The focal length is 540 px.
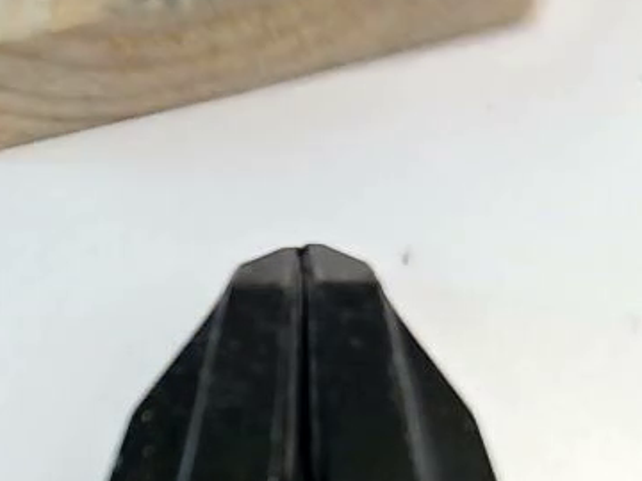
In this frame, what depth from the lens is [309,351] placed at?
6.6 cm

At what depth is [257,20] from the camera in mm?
134

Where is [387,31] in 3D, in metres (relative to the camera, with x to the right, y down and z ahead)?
(0.018, -0.056, 0.146)

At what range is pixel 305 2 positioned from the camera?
0.441 feet

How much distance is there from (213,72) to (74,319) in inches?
2.85

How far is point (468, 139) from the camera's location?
13.1cm

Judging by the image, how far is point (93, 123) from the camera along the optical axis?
14.1 centimetres

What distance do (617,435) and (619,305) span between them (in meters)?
0.025

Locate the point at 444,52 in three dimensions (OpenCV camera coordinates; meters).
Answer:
(0.033, -0.051, 0.150)

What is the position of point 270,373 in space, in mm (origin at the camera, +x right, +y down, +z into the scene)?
(-6, 15, 63)

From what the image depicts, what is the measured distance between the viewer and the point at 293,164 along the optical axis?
0.421 ft

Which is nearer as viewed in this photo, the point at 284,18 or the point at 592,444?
the point at 592,444

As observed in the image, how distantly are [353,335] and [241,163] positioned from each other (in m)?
0.074

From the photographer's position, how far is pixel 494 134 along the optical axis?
0.131 metres

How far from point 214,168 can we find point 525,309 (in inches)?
2.95

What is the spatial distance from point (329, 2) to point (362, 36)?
0.014 meters

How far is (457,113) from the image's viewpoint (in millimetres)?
136

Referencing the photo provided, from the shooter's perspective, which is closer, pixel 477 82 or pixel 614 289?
pixel 614 289

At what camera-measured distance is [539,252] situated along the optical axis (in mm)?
113

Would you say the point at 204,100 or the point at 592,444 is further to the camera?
the point at 204,100

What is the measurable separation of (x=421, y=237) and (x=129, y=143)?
7.8 cm
